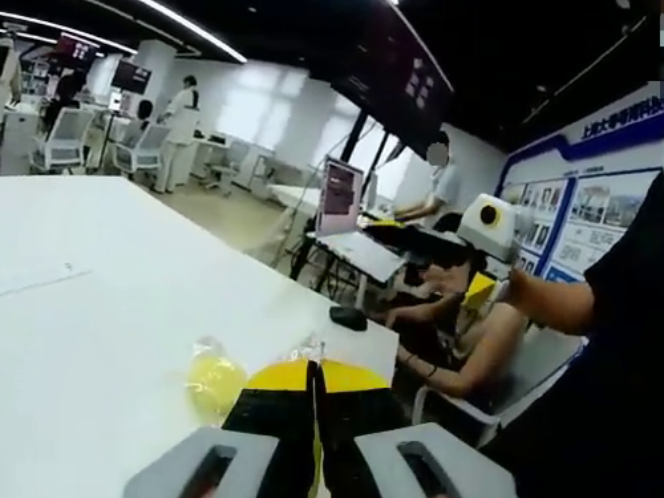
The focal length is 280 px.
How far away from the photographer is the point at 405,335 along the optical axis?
3.051ft

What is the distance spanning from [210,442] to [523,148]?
4478 millimetres

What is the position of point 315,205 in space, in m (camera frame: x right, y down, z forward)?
(-0.123, -0.325, 2.074)

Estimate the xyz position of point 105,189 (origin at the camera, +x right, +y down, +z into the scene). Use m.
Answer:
(-0.771, -0.190, 0.715)

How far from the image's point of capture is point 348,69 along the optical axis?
597mm

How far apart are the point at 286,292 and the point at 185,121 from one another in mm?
3169

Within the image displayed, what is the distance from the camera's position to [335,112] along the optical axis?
14.828 feet

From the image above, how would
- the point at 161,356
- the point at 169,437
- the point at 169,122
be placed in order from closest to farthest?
the point at 169,437 → the point at 161,356 → the point at 169,122

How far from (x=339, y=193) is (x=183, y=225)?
50.5 cm

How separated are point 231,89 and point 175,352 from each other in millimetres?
5768

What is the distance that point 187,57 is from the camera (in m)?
4.75

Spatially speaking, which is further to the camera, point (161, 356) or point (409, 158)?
point (409, 158)

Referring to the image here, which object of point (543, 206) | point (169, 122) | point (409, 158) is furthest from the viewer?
point (409, 158)

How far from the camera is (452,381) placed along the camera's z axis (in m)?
0.70

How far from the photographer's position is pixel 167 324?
39.2 cm

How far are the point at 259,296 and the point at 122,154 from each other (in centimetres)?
275.5

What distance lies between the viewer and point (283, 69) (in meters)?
4.53

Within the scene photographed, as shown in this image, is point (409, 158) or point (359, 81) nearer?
point (359, 81)

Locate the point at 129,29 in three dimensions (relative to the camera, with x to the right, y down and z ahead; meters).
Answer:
(-4.274, -4.609, 3.383)

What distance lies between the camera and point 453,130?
4.07 metres

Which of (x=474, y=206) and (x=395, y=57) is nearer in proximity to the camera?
(x=474, y=206)

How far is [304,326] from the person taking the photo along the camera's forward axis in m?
0.58

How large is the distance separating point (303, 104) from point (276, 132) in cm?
70.9
